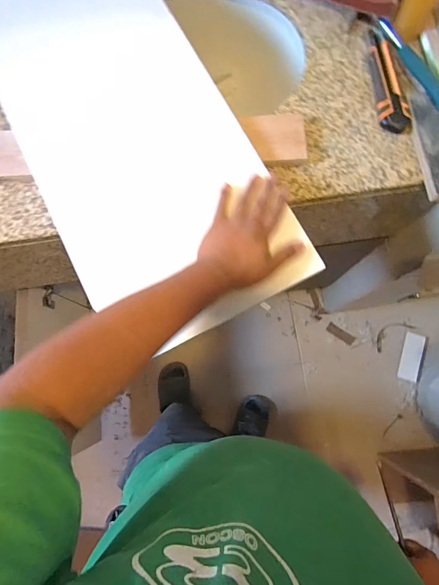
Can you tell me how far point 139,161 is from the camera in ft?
1.816

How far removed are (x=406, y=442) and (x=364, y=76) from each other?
1.242 m

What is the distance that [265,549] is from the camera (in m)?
0.222

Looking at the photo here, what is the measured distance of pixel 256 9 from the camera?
790 millimetres

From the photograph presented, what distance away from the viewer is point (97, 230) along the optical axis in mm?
520

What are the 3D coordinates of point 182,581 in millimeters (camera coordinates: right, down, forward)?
(-20, 156, 187)

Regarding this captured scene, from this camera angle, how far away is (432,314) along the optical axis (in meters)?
1.341

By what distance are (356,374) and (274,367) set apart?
32.2 cm

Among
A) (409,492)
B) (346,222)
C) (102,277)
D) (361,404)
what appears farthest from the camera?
(361,404)

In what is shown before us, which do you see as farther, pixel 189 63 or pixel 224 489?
pixel 189 63

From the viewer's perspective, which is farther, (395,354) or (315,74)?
(395,354)

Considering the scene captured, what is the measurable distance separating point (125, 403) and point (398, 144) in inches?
48.09

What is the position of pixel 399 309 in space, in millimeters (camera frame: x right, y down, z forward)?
(725, 67, 1390)

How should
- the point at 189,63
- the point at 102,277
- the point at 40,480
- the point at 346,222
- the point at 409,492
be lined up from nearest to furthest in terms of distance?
the point at 40,480
the point at 102,277
the point at 189,63
the point at 346,222
the point at 409,492

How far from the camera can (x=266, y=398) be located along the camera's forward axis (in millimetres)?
1314

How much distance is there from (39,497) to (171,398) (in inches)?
43.76

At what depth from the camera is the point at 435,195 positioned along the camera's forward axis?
0.517 m

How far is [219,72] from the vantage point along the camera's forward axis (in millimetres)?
781

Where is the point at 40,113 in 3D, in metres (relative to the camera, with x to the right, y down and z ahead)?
(-0.279, -0.279, 0.540)

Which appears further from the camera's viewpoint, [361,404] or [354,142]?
[361,404]

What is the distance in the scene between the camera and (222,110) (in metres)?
0.528

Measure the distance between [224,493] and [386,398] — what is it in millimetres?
1245

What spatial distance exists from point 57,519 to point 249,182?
42.9cm
